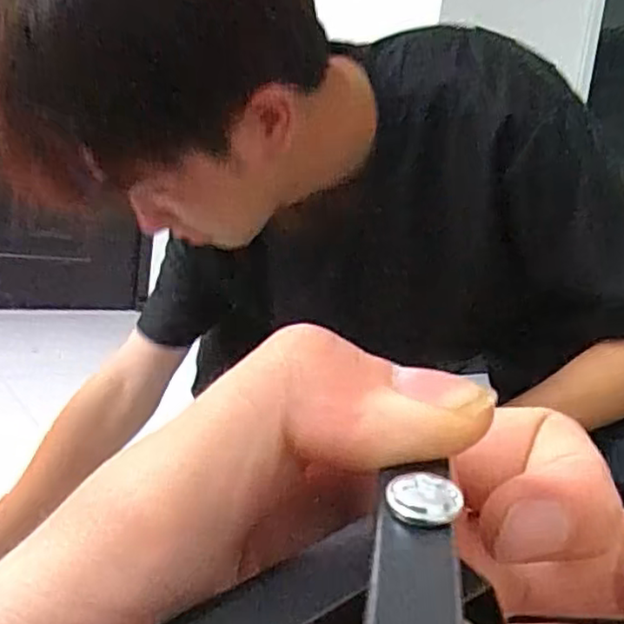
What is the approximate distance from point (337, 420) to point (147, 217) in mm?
454

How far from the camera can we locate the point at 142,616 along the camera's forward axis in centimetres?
8.8

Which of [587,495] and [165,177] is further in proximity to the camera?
[165,177]

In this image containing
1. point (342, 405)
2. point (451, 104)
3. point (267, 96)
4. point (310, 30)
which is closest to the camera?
point (342, 405)

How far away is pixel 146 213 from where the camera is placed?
503mm

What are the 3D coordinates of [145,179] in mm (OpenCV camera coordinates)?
(-114, -91, 451)

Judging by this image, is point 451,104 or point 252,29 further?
point 451,104

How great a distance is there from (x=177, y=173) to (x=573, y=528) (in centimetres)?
38.4

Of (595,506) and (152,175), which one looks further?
(152,175)

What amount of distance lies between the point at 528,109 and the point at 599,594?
1.578 feet

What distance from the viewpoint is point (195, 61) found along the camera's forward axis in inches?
23.48

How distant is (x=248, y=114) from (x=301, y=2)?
0.278 ft

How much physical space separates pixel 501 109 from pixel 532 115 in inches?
0.98

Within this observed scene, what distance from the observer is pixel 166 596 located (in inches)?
3.51

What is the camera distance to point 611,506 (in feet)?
0.352

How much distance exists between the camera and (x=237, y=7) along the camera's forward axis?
467 millimetres

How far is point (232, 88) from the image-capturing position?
600 mm

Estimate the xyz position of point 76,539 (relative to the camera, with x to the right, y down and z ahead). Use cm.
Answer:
(-3.2, 3.1, 9.0)

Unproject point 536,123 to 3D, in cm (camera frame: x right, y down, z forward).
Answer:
(17.9, -15.0, 52.5)

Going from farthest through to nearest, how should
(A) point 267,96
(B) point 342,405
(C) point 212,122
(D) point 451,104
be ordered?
(C) point 212,122, (D) point 451,104, (A) point 267,96, (B) point 342,405

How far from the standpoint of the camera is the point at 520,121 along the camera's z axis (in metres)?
0.526

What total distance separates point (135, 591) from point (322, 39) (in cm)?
47.4

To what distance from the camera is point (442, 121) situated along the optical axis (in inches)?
21.94
